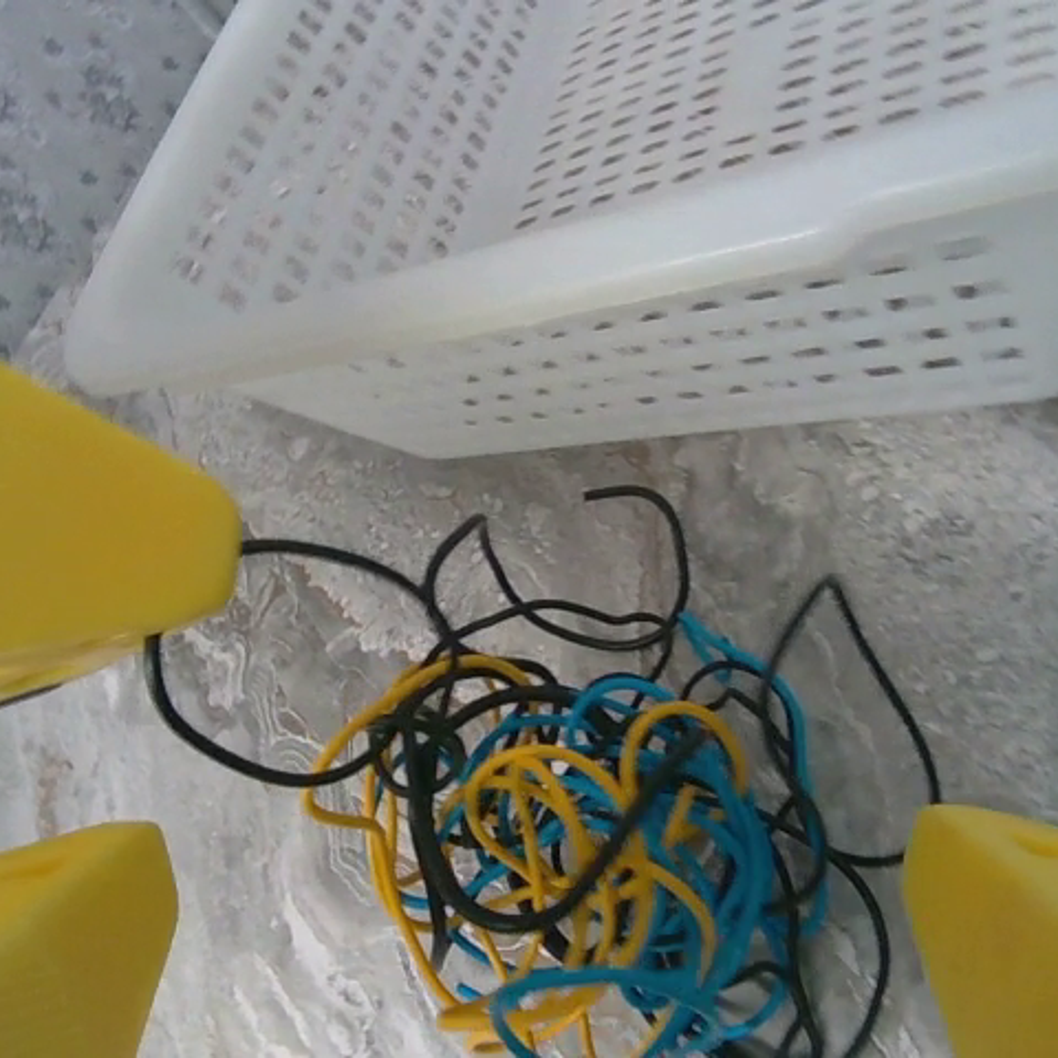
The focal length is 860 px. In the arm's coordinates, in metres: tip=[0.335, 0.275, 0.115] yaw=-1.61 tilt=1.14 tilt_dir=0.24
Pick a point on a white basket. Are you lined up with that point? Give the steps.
White basket: pixel (444, 225)
Where the gripper would land if it went straight down: (797, 967)
Gap right in the image ≈ -0.070 m
Gap up in the image ≈ 0.241 m
Image right, in the arm's axes = (cos(yaw), sin(yaw)) = (cos(-1.61), sin(-1.61)) = (-0.039, -0.999)
Image up, in the arm's axes = (-sin(yaw), cos(yaw)) = (0.999, -0.039)
Move = gap right * image right + gap up * image up = -0.070 * (-0.039, -0.999) + 0.241 * (0.999, -0.039) = (0.243, 0.061) m
Target = tip + move = (0.335, 0.275) + (0.243, 0.061) = (0.578, 0.336) m
Length of the move = sqrt(0.243^2 + 0.061^2) = 0.251 m
Lined up (within 0.02 m)? 0.251 >= 0.02, so no
